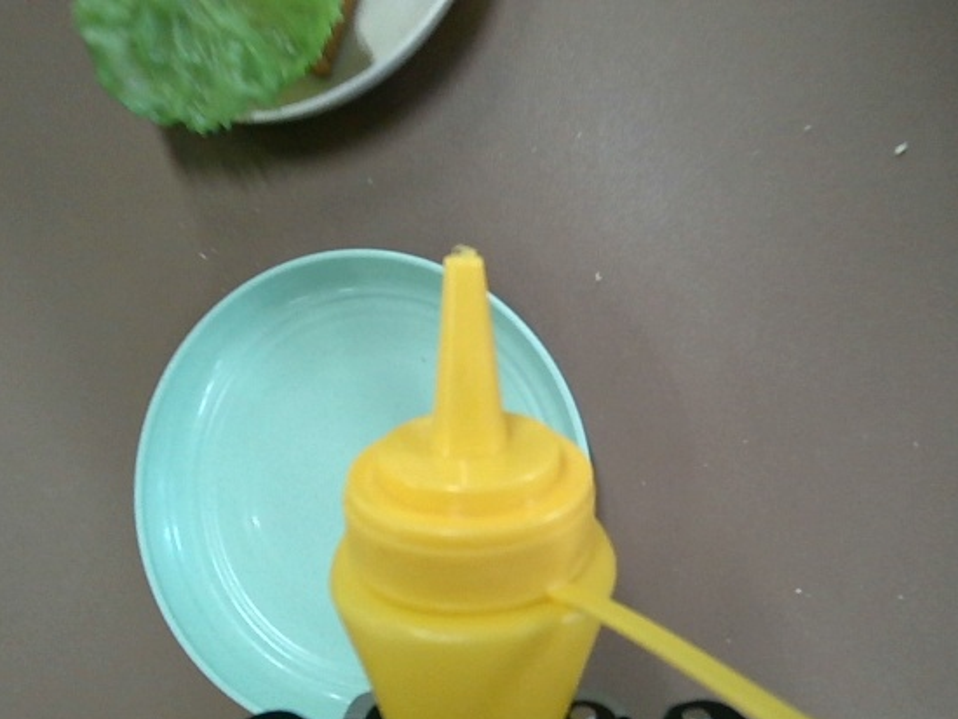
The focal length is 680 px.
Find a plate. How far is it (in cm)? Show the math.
Location: (314, 357)
Endpoints: (225, 692), (324, 253)
Size in pixels = sqrt((324 - 225)**2 + (692 - 253)**2) = 450 px
Physical size ~ 18.7 cm
Depth = focal length * physical size / size in pixels = 680 * 18.7 / 450 = 28.3 cm
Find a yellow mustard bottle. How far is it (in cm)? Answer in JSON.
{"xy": [469, 509], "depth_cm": 9.0}
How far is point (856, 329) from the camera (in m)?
0.26
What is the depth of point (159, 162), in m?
0.33
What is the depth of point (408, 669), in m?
0.09
